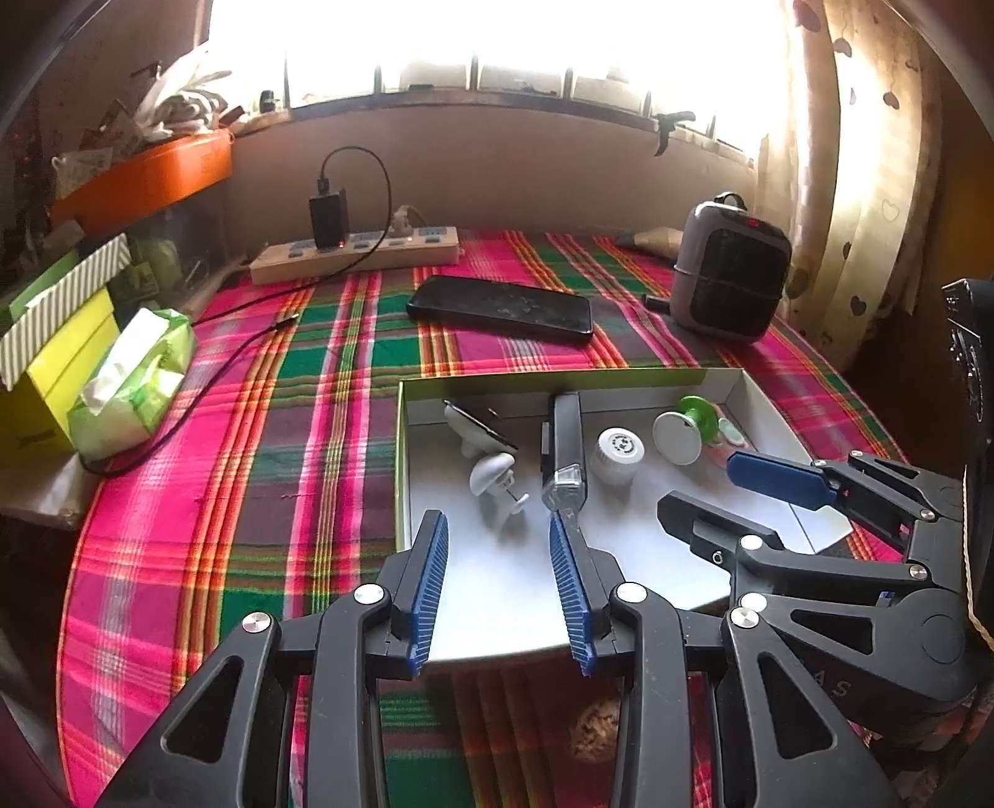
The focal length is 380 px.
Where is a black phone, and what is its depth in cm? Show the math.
Position in the image: (509, 309)
Edges: (413, 295), (592, 322)
Apparent size = √((592 - 413)² + (322 - 295)²) = 181 px
Real size ≈ 15.9 cm
Distance from the camera = focal length × real size / apparent size = 380 × 15.9 / 181 = 33.4 cm
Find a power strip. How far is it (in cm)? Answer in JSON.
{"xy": [433, 245], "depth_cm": 39.1}
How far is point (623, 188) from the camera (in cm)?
50.6
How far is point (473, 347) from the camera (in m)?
0.287
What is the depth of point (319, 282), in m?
0.373
